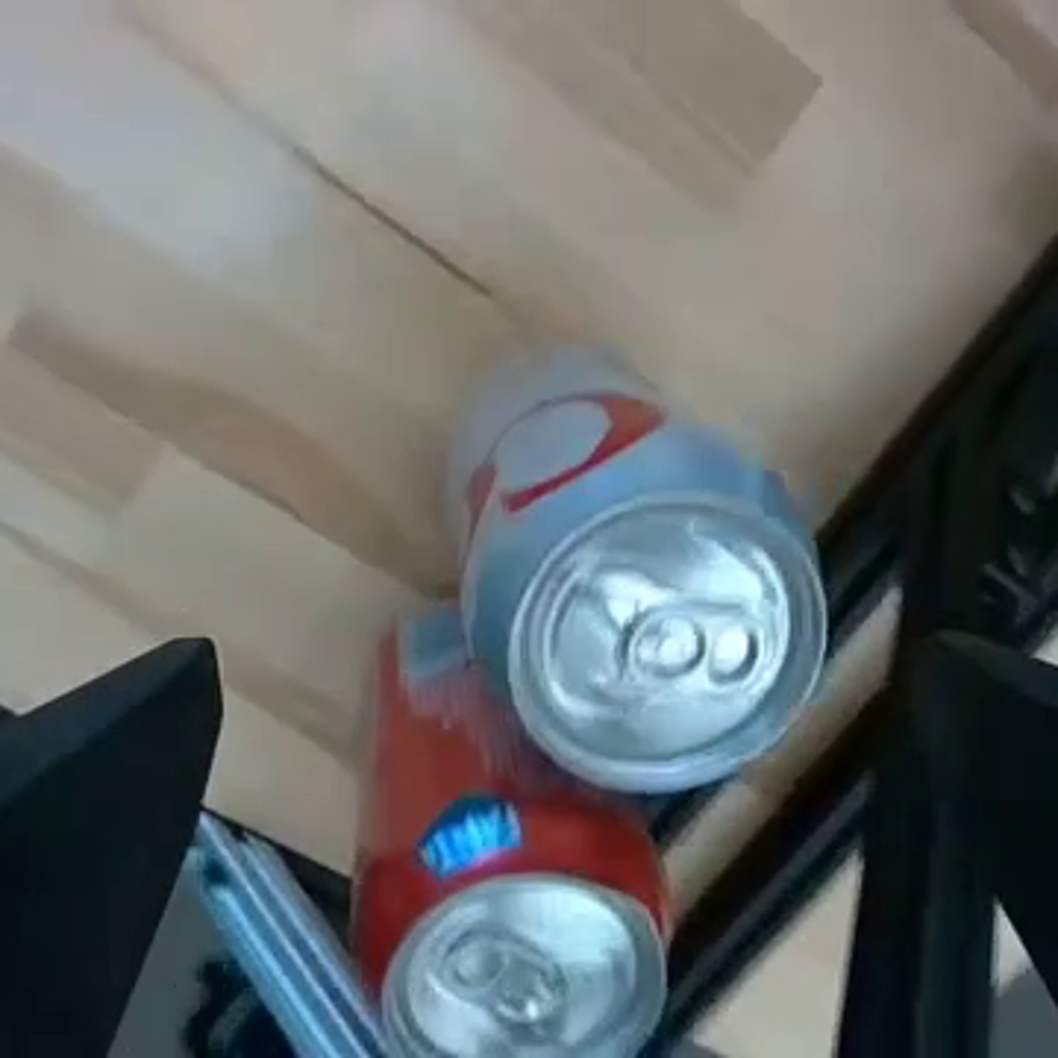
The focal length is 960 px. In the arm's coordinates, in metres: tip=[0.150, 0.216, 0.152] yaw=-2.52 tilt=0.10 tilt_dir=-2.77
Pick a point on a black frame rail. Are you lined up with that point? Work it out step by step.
Black frame rail: pixel (1035, 383)
Where the gripper would land: (530, 511)
Error right in the image ≈ 0.144 m
Error up in the image ≈ 0.000 m
Image right, in the arm's axes = (cos(yaw), sin(yaw)) = (cos(-2.52), sin(-2.52)) = (-0.813, -0.582)
Image up, in the arm's axes = (-sin(yaw), cos(yaw)) = (0.582, -0.813)
Move = error right × image right + error up × image up = 0.144 × (-0.813, -0.582) + 0.000 × (0.582, -0.813) = (-0.117, -0.084) m
New position = tip + move = (0.150, 0.216) + (-0.117, -0.084) = (0.033, 0.132) m
Distance to move = √((-0.117)² + (-0.084)²) = 0.144 m
Lined up (within 0.02 m)? 0.144 ≥ 0.02, so no
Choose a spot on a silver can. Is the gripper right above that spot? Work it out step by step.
Silver can: pixel (639, 612)
Where the gripper would land: (530, 511)
Error right in the image ≈ 0.016 m
Error up in the image ≈ -0.014 m
Image right, in the arm's axes = (cos(yaw), sin(yaw)) = (cos(-2.52), sin(-2.52)) = (-0.813, -0.582)
Image up, in the arm's axes = (-sin(yaw), cos(yaw)) = (0.582, -0.813)
Move = error right × image right + error up × image up = 0.016 × (-0.813, -0.582) + (-0.014) × (0.582, -0.813) = (-0.021, 0.002) m
New position = tip + move = (0.150, 0.216) + (-0.021, 0.002) = (0.129, 0.218) m
Distance to move = √((-0.021)² + 0.002²) = 0.021 m
Lined up (within 0.02 m)? 0.021 ≥ 0.02, so no
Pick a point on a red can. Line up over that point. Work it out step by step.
Red can: pixel (498, 912)
Where the gripper would land: (530, 511)
Error right in the image ≈ -0.007 m
Error up in the image ≈ -0.071 m
Image right, in the arm's axes = (cos(yaw), sin(yaw)) = (cos(-2.52), sin(-2.52)) = (-0.813, -0.582)
Image up, in the arm's axes = (-sin(yaw), cos(yaw)) = (0.582, -0.813)
Move = error right × image right + error up × image up = -0.007 × (-0.813, -0.582) + (-0.071) × (0.582, -0.813) = (-0.036, 0.062) m
New position = tip + move = (0.150, 0.216) + (-0.036, 0.062) = (0.114, 0.278) m
Distance to move = √((-0.036)² + 0.062²) = 0.072 m
Already lined up (within 0.02 m)? 0.072 ≥ 0.02, so no
